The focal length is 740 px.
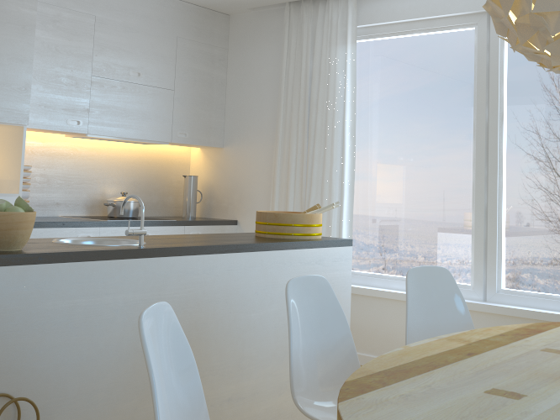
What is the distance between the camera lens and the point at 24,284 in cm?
265

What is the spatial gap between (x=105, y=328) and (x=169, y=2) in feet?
11.5

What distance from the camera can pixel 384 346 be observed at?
5338 mm

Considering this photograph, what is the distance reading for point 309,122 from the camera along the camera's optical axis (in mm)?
5620

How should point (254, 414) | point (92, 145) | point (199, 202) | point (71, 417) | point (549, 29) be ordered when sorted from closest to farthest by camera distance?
point (549, 29) → point (71, 417) → point (254, 414) → point (92, 145) → point (199, 202)

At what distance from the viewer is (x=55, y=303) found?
276cm

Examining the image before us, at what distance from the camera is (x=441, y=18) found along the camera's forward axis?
16.7 ft

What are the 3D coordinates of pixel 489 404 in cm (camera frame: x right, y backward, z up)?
(49, -182, -45)

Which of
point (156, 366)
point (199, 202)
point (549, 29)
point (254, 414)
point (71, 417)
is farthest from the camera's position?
point (199, 202)

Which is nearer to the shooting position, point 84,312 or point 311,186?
point 84,312

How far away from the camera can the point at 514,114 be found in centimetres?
483

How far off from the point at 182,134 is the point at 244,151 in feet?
1.77

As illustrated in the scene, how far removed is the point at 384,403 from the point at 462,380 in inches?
13.5

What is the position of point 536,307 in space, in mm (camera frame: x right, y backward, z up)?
(1591, -4727, -594)

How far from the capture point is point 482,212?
195 inches

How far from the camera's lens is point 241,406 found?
3.60 m

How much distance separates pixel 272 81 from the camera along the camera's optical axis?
598 centimetres

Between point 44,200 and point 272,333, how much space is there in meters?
2.47

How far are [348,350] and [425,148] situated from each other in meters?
2.66

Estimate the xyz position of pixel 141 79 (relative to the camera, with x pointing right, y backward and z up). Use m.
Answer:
(-1.05, -5.57, 0.99)

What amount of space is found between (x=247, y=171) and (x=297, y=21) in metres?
1.30

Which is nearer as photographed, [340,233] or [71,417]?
[71,417]

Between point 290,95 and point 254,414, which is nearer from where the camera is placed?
point 254,414
